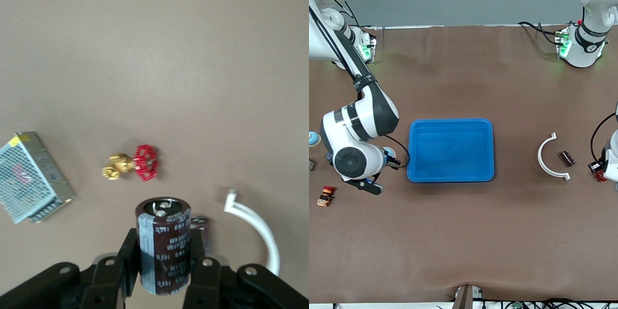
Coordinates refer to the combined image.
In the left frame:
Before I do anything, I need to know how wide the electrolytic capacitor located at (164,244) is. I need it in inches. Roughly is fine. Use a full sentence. The electrolytic capacitor located at (164,244) measures 1 inch across.
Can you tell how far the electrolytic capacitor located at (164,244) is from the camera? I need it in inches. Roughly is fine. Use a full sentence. The electrolytic capacitor located at (164,244) appears at a camera distance of 5 inches.
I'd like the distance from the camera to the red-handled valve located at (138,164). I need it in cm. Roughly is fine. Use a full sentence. From where the picture was taken, the red-handled valve located at (138,164) is about 33 centimetres away.
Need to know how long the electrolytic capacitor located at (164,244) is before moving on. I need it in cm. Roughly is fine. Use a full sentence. The true length of the electrolytic capacitor located at (164,244), not its pixel size, is 5 centimetres.
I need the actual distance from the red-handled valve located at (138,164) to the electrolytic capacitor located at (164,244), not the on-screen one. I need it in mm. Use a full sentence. The red-handled valve located at (138,164) and the electrolytic capacitor located at (164,244) are 211 millimetres apart.
